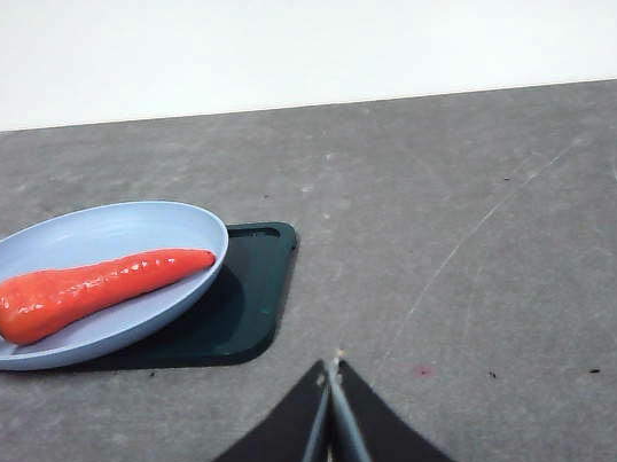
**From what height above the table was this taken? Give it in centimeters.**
21.1

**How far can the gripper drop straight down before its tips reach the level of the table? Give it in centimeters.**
11.8

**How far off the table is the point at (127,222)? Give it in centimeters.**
2.0

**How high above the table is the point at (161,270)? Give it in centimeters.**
2.7

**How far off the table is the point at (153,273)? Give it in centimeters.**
2.8

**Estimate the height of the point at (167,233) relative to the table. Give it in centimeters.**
1.6

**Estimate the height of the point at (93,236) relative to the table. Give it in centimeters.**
1.7

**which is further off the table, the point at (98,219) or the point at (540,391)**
point at (98,219)

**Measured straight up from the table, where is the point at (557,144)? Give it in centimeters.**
0.0

